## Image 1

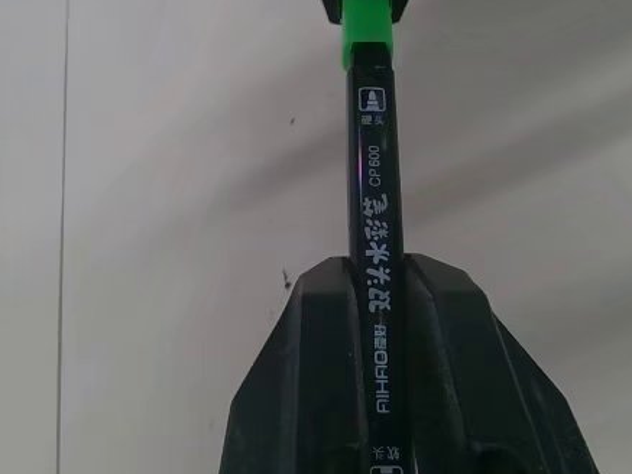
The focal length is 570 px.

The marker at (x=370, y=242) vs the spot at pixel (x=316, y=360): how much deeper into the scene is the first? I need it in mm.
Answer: 22
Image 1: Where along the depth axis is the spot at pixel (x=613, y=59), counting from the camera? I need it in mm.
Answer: 163
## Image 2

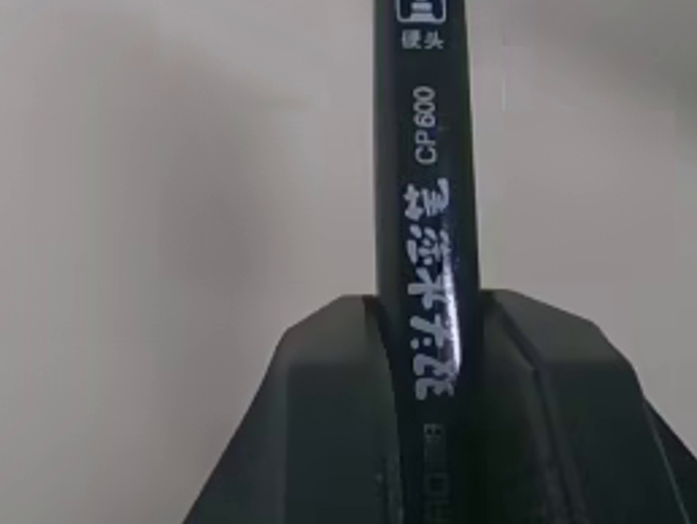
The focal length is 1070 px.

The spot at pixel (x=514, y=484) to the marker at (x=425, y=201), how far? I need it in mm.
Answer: 29
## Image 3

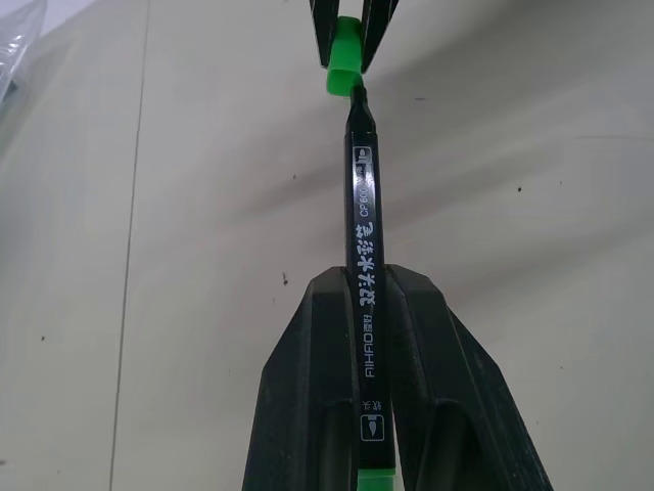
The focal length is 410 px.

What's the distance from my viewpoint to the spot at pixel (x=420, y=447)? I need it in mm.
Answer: 63
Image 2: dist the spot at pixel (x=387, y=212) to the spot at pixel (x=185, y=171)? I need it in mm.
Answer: 96
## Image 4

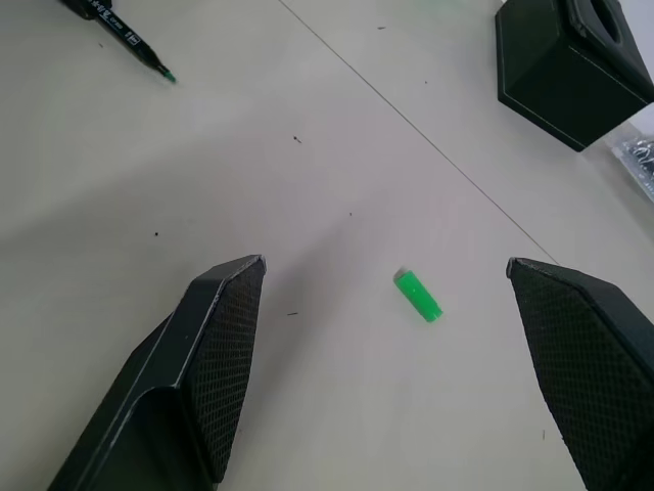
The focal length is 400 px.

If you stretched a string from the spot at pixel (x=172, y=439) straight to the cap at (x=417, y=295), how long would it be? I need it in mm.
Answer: 177
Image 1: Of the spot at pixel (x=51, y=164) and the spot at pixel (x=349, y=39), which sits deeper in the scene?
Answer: spot at pixel (x=51, y=164)
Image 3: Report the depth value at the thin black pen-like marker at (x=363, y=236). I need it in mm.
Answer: 95
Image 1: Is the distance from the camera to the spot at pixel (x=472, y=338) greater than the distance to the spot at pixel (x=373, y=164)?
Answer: no
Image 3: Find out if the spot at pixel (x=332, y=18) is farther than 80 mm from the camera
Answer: yes
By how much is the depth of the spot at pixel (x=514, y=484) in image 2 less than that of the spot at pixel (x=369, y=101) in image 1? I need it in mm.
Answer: 26
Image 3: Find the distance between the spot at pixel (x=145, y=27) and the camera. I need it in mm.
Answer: 428
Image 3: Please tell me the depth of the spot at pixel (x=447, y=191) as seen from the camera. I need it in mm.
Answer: 190
